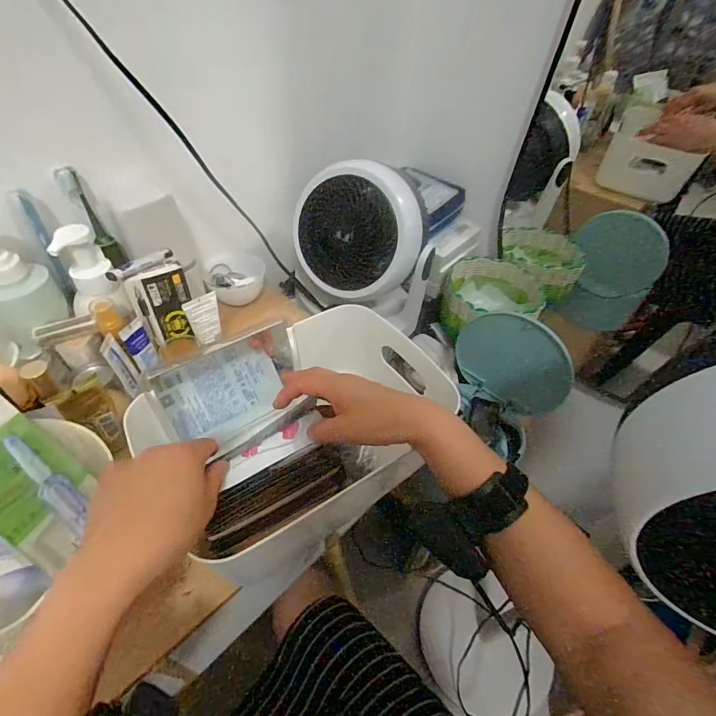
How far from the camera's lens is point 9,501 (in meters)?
0.34

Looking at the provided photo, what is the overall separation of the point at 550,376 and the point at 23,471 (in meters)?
0.63

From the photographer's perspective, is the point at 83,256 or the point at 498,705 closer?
the point at 83,256

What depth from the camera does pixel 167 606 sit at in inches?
14.36

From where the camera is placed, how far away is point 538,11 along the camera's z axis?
1.918 feet

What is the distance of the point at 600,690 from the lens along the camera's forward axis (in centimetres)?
28.8

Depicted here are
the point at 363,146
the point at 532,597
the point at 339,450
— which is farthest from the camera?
the point at 363,146

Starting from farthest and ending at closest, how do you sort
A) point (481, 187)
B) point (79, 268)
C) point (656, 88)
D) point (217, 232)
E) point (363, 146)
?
point (656, 88) → point (363, 146) → point (481, 187) → point (217, 232) → point (79, 268)

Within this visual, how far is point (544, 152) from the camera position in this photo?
907mm

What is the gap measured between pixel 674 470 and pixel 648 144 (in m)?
0.88

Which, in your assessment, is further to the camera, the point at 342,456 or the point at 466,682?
the point at 466,682

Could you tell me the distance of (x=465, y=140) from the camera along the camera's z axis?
29.50 inches

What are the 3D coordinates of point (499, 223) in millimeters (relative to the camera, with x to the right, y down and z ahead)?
(268, -253, 779)

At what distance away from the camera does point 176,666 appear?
0.40m

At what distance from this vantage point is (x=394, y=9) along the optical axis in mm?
691

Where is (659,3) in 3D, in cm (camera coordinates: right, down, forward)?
(103.4, -121.2, 144.1)

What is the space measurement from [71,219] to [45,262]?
0.06m

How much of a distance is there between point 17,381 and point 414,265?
19.87 inches

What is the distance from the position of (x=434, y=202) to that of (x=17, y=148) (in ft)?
1.97

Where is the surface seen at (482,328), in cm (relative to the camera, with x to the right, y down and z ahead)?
(21.1, -4.9, 69.4)

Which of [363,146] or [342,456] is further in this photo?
[363,146]

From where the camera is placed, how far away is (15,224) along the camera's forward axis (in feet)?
1.42

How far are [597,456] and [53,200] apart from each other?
0.75m
